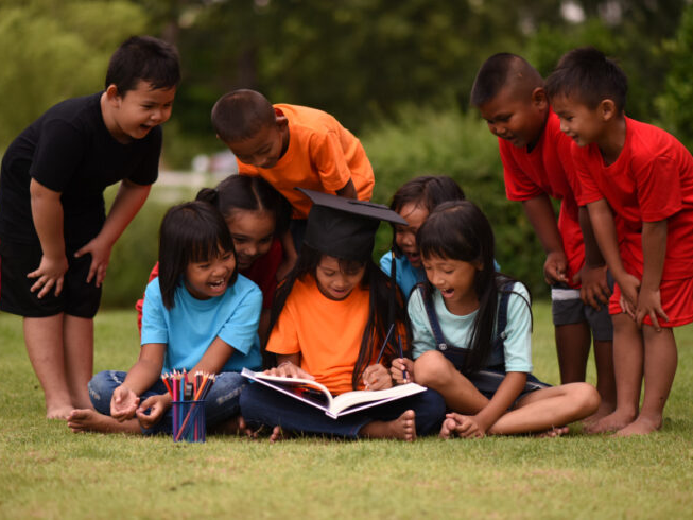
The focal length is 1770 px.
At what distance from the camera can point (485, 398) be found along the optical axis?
7801mm

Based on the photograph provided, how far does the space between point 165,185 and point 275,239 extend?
60.1ft

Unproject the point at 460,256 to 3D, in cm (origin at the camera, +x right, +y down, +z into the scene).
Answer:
(49, -2, 760)

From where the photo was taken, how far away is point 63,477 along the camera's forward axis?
5.84 m

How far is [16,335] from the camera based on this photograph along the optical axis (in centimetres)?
1458

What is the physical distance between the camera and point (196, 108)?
59.0 meters

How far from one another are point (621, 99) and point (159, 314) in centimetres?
227

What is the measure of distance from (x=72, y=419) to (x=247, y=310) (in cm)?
108

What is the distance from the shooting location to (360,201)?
8273 millimetres

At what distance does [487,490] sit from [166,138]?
58.0m

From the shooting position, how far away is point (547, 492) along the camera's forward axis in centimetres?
553

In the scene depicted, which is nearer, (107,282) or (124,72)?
(124,72)

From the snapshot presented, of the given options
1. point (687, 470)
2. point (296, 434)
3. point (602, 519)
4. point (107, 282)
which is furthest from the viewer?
point (107, 282)

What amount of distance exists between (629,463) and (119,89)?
129 inches

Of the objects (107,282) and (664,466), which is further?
(107,282)

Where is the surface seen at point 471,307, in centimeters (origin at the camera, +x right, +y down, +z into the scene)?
(56, 21, 797)

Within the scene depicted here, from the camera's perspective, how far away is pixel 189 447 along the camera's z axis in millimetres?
6831

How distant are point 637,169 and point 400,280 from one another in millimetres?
1655

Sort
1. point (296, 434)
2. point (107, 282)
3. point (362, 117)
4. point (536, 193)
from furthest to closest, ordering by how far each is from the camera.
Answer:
point (362, 117), point (107, 282), point (536, 193), point (296, 434)

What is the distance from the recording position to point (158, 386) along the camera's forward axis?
795cm

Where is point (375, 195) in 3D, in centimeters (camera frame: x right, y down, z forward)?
(33, -73, 2025)

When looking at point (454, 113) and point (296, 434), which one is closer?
point (296, 434)

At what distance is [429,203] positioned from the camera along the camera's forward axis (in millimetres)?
8805
